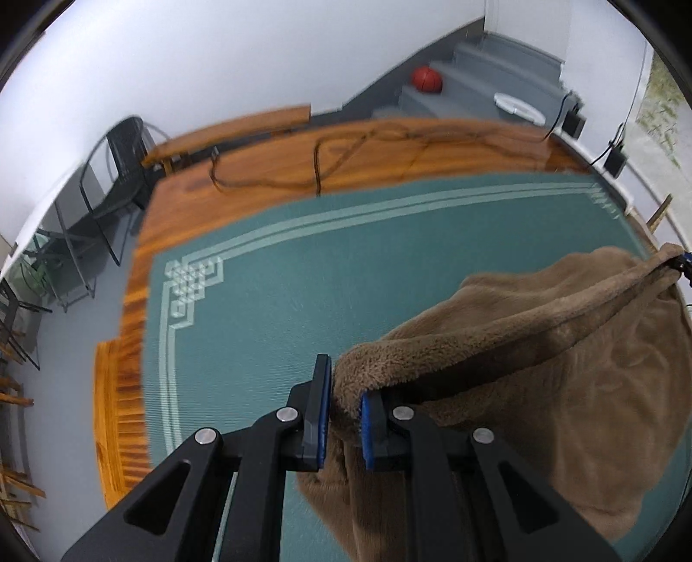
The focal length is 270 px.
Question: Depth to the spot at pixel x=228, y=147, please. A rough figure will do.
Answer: 1181 millimetres

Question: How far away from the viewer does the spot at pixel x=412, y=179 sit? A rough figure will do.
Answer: 304 millimetres

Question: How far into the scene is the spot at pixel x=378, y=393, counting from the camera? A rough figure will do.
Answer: 91 millimetres

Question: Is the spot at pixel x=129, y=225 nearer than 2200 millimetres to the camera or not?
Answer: yes

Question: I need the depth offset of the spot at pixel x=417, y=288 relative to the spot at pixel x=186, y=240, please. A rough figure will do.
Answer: -54 millimetres

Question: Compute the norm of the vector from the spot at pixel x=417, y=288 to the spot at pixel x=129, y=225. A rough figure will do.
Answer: 2093 millimetres

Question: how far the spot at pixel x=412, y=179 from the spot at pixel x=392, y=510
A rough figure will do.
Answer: 334 millimetres

